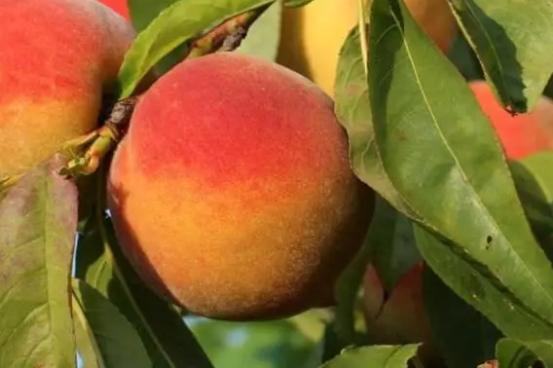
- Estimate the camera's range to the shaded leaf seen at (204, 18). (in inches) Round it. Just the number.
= 25
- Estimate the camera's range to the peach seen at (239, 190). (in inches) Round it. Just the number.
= 25
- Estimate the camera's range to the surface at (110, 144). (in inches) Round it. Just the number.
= 26
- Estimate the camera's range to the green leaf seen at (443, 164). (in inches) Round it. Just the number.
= 23
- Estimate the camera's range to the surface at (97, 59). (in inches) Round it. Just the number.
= 26
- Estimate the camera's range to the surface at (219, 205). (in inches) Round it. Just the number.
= 25
